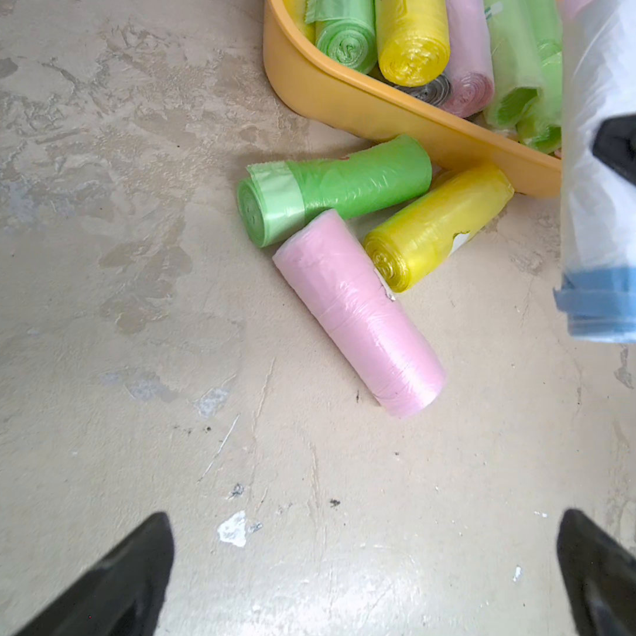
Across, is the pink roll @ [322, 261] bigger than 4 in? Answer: No.
